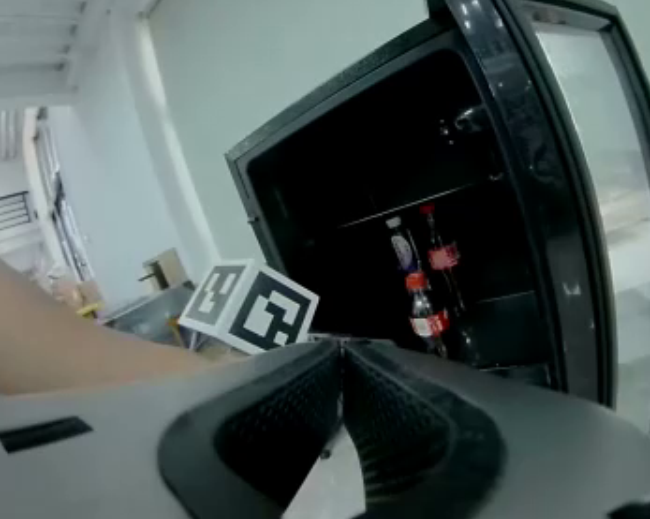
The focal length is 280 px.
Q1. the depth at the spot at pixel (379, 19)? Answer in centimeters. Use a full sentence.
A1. The spot at pixel (379, 19) lies at roughly 77.1 centimeters from the camera.

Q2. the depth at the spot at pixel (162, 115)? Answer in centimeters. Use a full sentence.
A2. The spot at pixel (162, 115) lies at roughly 146.4 centimeters from the camera.

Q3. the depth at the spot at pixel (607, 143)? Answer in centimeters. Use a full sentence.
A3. The spot at pixel (607, 143) lies at roughly 23.7 centimeters from the camera.

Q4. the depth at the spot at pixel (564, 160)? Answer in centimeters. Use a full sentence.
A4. The spot at pixel (564, 160) lies at roughly 14.3 centimeters from the camera.

